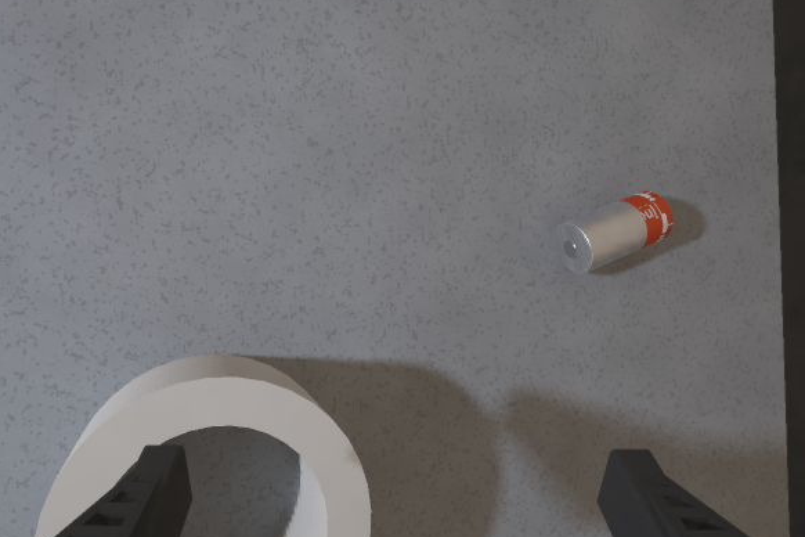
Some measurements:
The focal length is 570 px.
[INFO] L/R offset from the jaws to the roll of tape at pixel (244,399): left 48 millimetres
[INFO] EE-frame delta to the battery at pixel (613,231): right 108 millimetres / up 10 millimetres / forward 136 millimetres
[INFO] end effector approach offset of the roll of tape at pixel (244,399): 45 millimetres
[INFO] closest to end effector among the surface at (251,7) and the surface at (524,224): the surface at (524,224)
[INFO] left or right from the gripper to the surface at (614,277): right
